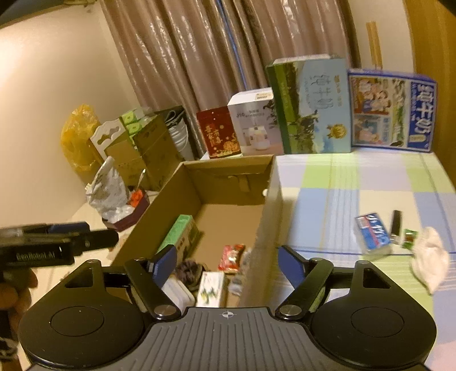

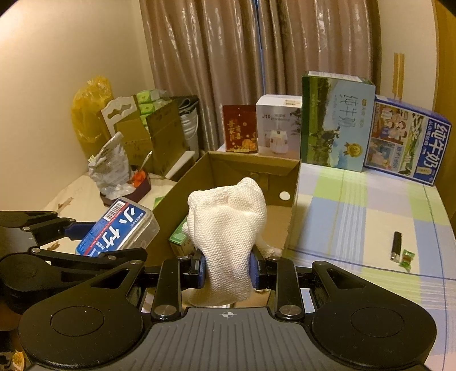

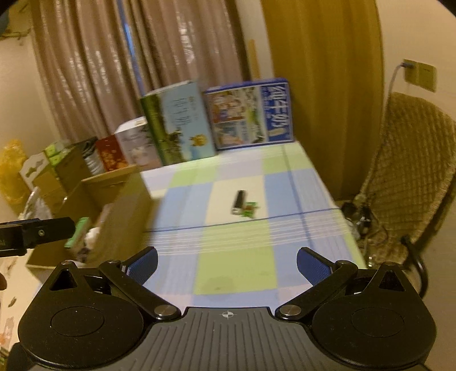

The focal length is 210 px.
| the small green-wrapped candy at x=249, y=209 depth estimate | 50.3 cm |
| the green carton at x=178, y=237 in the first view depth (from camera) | 40.4 cm |
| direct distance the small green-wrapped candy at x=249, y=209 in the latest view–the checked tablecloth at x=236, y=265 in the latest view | 15.3 cm |
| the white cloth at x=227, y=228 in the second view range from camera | 12.8 cm |
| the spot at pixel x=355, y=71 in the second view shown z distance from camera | 105.3 cm |
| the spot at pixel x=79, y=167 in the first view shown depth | 131.5 cm |
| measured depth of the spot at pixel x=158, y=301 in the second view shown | 6.2 cm |
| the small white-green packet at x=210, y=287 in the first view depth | 33.4 cm |
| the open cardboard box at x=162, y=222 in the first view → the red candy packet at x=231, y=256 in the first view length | 15.2 cm |
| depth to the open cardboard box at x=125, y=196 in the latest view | 44.5 cm |
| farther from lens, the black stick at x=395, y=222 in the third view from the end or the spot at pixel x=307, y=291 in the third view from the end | the black stick at x=395, y=222 in the third view from the end |
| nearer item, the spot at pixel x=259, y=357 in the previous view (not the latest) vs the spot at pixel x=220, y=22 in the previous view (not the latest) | the spot at pixel x=259, y=357 in the previous view (not the latest) |
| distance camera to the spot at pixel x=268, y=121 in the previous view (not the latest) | 59.5 cm |
